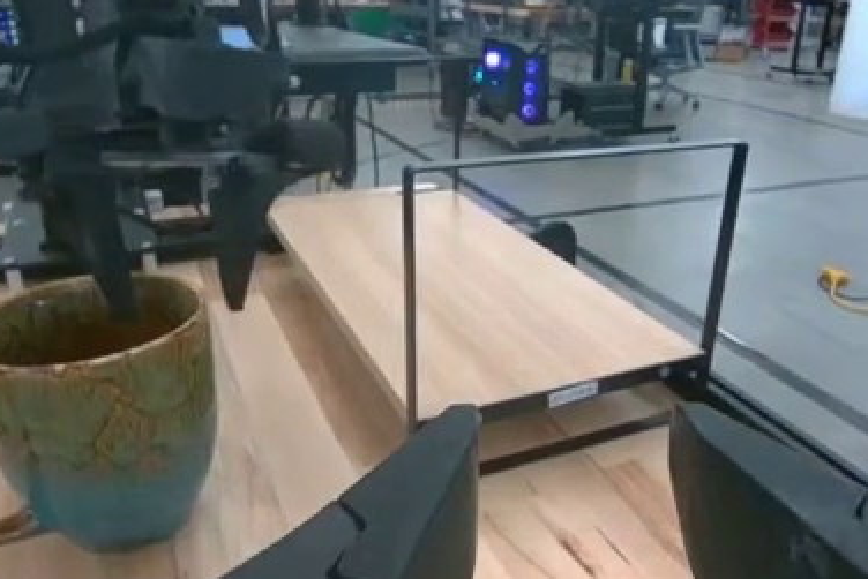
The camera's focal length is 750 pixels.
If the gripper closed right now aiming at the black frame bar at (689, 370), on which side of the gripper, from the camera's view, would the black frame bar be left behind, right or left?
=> Right
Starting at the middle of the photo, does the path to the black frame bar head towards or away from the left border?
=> Away from
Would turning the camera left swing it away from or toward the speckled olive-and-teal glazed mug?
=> Toward
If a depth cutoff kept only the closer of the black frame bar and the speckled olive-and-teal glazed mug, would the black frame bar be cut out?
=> Yes
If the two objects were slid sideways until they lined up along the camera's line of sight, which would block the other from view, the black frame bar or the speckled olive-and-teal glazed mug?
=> The speckled olive-and-teal glazed mug
